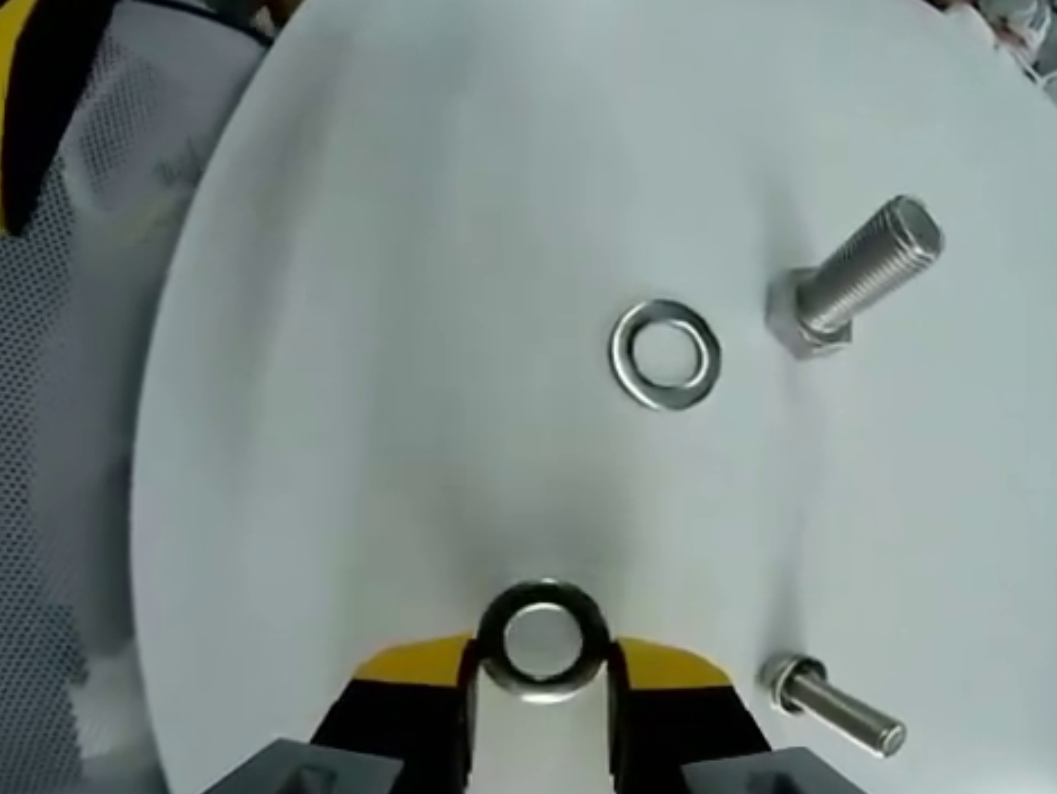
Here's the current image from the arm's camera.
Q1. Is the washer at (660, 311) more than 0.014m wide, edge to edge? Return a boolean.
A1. true

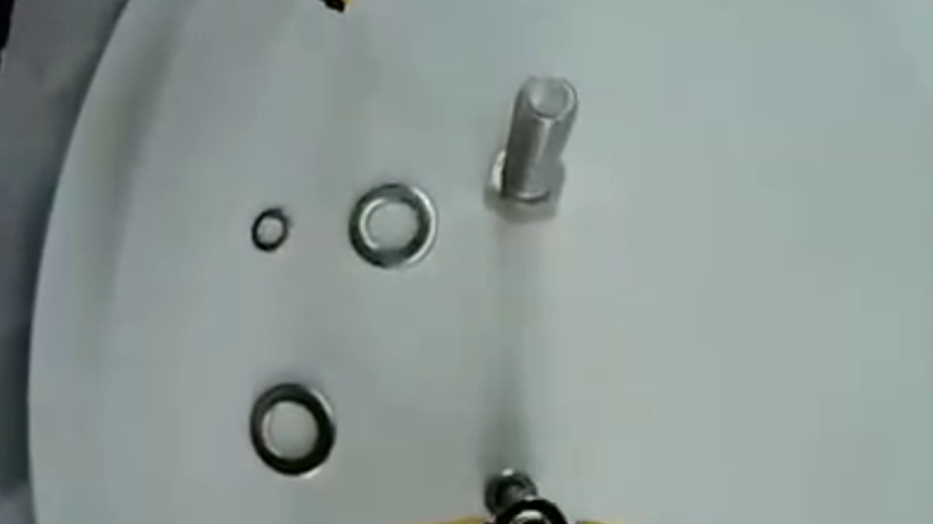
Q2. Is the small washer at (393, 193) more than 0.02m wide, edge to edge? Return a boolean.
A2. true

